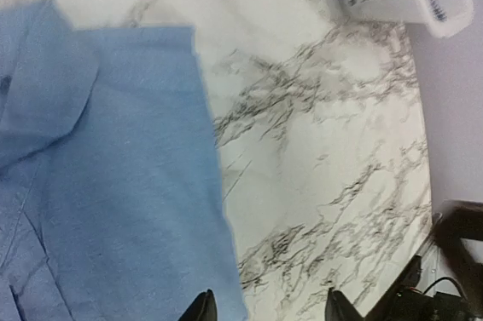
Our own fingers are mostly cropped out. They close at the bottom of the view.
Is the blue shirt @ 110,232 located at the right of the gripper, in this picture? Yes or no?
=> No.
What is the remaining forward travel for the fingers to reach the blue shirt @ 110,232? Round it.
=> 6 cm.
